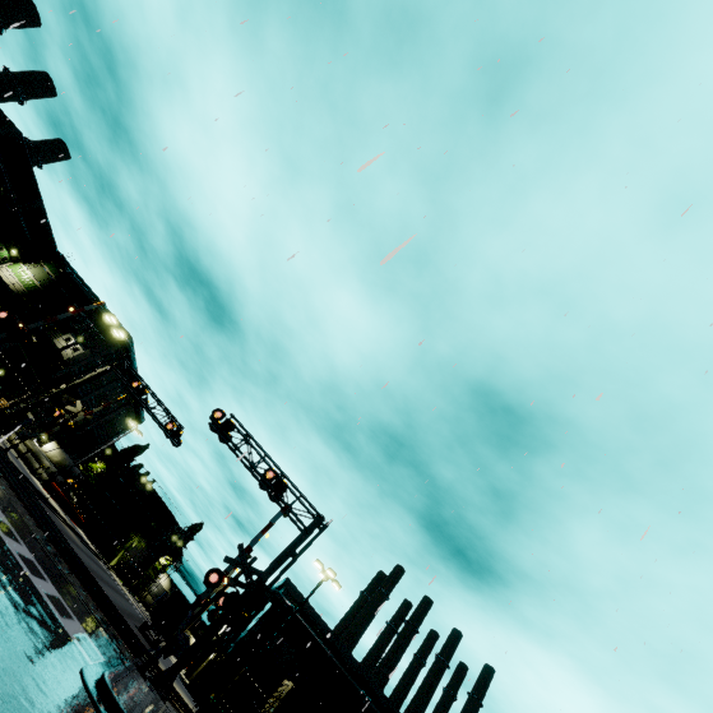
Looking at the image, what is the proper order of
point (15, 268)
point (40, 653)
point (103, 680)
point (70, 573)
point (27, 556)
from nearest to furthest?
point (40, 653)
point (103, 680)
point (27, 556)
point (70, 573)
point (15, 268)

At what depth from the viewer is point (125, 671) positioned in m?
12.2

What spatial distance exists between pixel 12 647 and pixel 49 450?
57.4m

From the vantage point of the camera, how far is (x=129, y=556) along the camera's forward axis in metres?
76.8

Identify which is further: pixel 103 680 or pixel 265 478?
pixel 265 478

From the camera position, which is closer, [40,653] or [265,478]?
[40,653]

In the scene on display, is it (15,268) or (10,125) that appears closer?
(10,125)

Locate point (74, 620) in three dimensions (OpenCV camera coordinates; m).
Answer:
(-8.35, 7.78, 12.67)

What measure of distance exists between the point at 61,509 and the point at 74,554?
1324 inches

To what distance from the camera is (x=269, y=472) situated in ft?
68.5

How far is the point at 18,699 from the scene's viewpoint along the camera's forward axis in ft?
18.2

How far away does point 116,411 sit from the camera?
6114cm

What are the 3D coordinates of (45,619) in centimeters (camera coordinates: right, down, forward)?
(-697, 585, 961)

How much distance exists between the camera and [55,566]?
16.5 metres

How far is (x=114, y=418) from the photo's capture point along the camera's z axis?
62.7m

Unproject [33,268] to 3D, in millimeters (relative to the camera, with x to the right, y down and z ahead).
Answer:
(-39659, -10909, 51375)

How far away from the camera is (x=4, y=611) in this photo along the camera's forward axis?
741 centimetres

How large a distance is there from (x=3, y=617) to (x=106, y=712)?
3.25 meters

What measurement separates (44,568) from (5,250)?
50341 millimetres

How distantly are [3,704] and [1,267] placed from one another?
199 feet

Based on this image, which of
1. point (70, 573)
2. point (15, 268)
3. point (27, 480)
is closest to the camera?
point (70, 573)

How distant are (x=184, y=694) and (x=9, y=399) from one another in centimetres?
3485

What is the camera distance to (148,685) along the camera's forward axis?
584 inches
